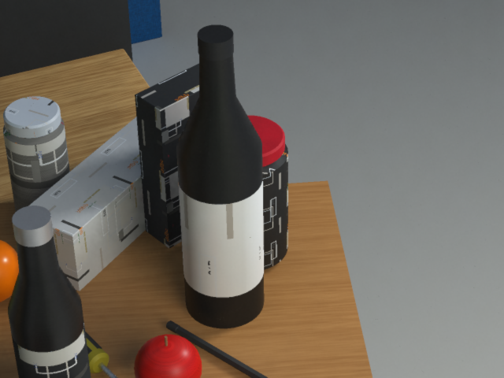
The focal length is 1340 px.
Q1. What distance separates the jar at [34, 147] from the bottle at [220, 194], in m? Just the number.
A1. 0.25

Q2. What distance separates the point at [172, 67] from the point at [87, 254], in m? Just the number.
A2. 1.84

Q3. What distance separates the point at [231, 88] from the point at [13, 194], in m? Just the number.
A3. 0.34

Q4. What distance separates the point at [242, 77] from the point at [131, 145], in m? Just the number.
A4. 1.71

